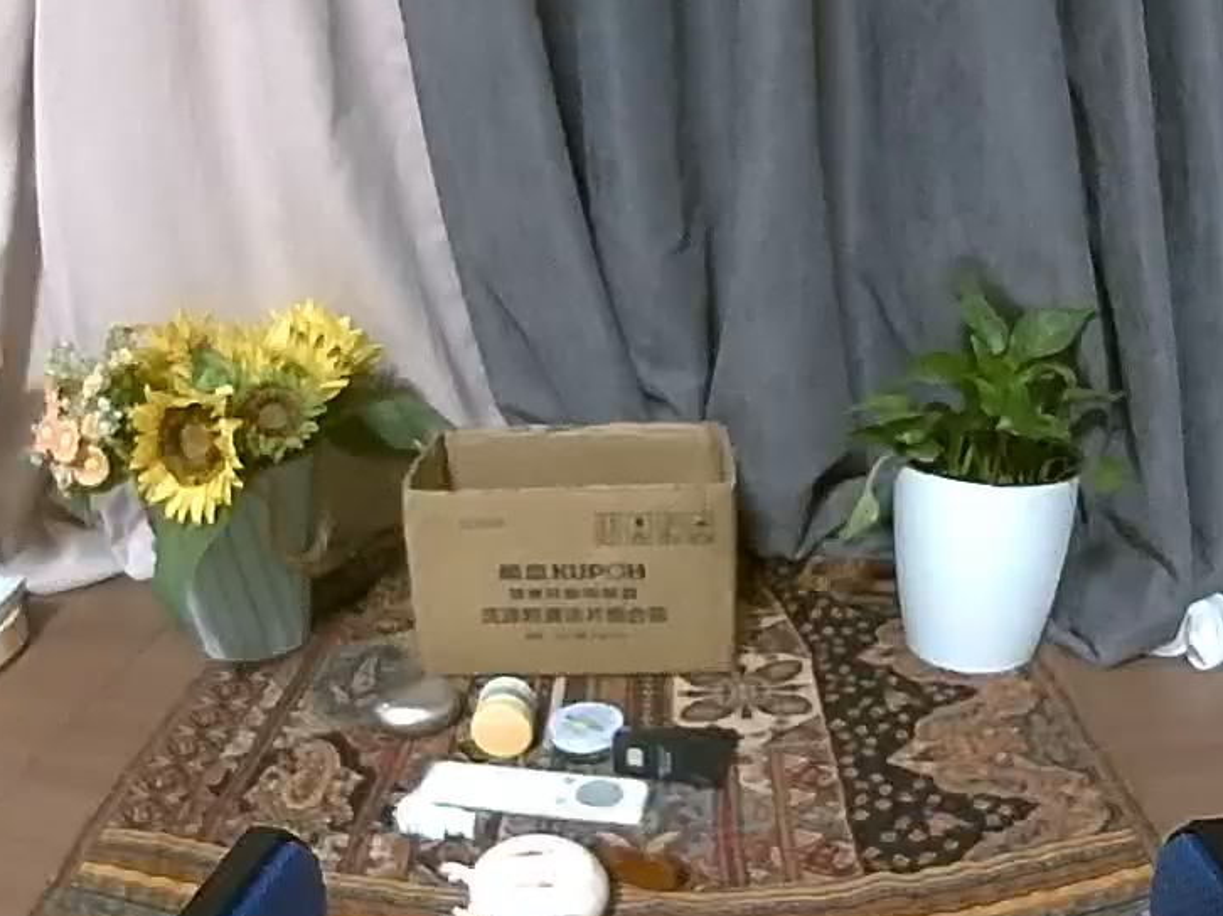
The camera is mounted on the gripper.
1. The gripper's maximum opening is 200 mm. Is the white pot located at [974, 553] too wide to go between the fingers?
Nope.
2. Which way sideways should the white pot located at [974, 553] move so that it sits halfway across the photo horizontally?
left
